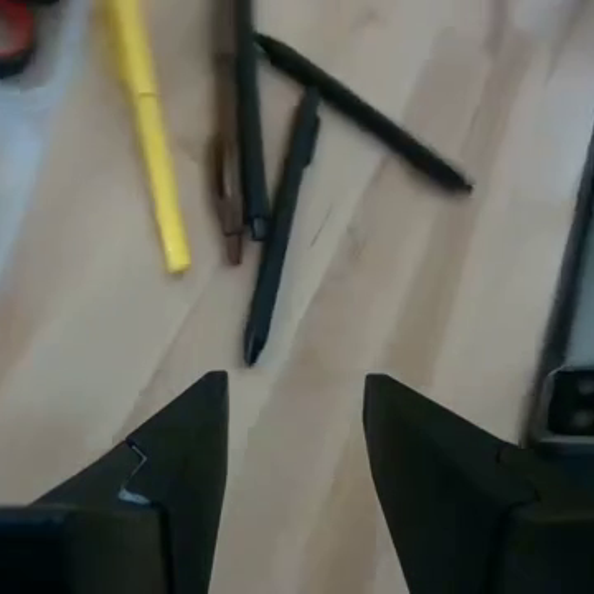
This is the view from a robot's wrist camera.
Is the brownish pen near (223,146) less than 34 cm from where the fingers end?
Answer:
yes
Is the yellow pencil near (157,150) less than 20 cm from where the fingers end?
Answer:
yes
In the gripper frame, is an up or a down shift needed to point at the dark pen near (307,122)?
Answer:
up
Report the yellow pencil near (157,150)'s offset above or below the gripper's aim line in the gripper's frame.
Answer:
3.9 cm up
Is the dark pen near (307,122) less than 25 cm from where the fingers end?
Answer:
yes
